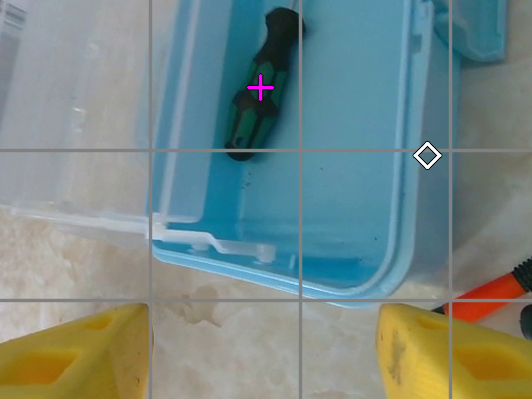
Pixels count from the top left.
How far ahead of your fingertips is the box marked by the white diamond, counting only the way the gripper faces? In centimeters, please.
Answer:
5.9 centimetres
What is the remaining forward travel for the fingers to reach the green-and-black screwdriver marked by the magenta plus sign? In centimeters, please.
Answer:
18.2 centimetres
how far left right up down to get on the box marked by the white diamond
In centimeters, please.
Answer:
5.6 centimetres right, then 1.6 centimetres up
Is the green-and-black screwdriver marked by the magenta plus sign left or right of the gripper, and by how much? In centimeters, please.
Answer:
0.1 centimetres left
